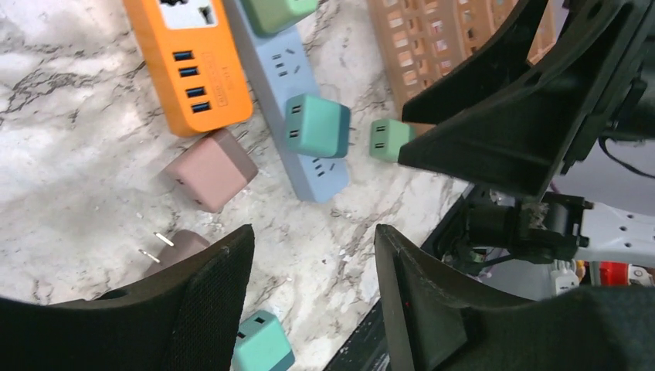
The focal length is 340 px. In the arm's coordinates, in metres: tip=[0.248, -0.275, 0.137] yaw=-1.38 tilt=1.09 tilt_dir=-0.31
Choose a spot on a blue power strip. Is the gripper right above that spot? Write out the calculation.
Blue power strip: at (273, 57)
Where the gripper would land: (201, 217)
Gap right in the picture ~ 0.040 m
Gap up in the picture ~ 0.118 m
Picture right, in the arm's axes = (cos(yaw), sin(yaw)) = (cos(-1.38), sin(-1.38)) = (0.190, -0.982)
Picture up, in the arm's axes = (-sin(yaw), cos(yaw)) = (0.982, 0.190)
Move = gap right * picture right + gap up * picture up = 0.040 * (0.190, -0.982) + 0.118 * (0.982, 0.190) = (0.123, -0.017) m
New position = tip + move = (0.248, -0.275) + (0.123, -0.017) = (0.371, -0.292) m
Distance to move = sqrt(0.123**2 + (-0.017)**2) = 0.124 m
Lined up (within 0.02 m)? 0.124 >= 0.02, so no
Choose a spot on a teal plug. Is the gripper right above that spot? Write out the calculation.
Teal plug: at (317, 116)
Where the gripper would land: (201, 217)
Gap right in the picture ~ 0.061 m
Gap up in the picture ~ 0.073 m
Picture right, in the arm's axes = (cos(yaw), sin(yaw)) = (cos(-1.38), sin(-1.38)) = (0.190, -0.982)
Picture up, in the arm's axes = (-sin(yaw), cos(yaw)) = (0.982, 0.190)
Move = gap right * picture right + gap up * picture up = 0.061 * (0.190, -0.982) + 0.073 * (0.982, 0.190) = (0.083, -0.046) m
New position = tip + move = (0.248, -0.275) + (0.083, -0.046) = (0.331, -0.321) m
Distance to move = sqrt(0.083**2 + (-0.046)**2) = 0.095 m
Lined up (within 0.02 m)? 0.095 >= 0.02, so no
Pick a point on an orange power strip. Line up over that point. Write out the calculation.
Orange power strip: at (183, 32)
Where the gripper would land: (201, 217)
Gap right in the picture ~ -0.026 m
Gap up in the picture ~ 0.114 m
Picture right, in the arm's axes = (cos(yaw), sin(yaw)) = (cos(-1.38), sin(-1.38)) = (0.190, -0.982)
Picture up, in the arm's axes = (-sin(yaw), cos(yaw)) = (0.982, 0.190)
Move = gap right * picture right + gap up * picture up = -0.026 * (0.190, -0.982) + 0.114 * (0.982, 0.190) = (0.107, 0.047) m
New position = tip + move = (0.248, -0.275) + (0.107, 0.047) = (0.355, -0.228) m
Distance to move = sqrt(0.107**2 + 0.047**2) = 0.117 m
Already lined up (within 0.02 m)? 0.117 >= 0.02, so no
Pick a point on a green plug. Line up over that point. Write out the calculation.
Green plug: at (391, 133)
Where the gripper would land: (201, 217)
Gap right in the picture ~ 0.188 m
Gap up in the picture ~ 0.080 m
Picture right, in the arm's axes = (cos(yaw), sin(yaw)) = (cos(-1.38), sin(-1.38)) = (0.190, -0.982)
Picture up, in the arm's axes = (-sin(yaw), cos(yaw)) = (0.982, 0.190)
Move = gap right * picture right + gap up * picture up = 0.188 * (0.190, -0.982) + 0.080 * (0.982, 0.190) = (0.114, -0.169) m
New position = tip + move = (0.248, -0.275) + (0.114, -0.169) = (0.362, -0.444) m
Distance to move = sqrt(0.114**2 + (-0.169)**2) = 0.204 m
Already lined up (within 0.02 m)? 0.204 >= 0.02, so no
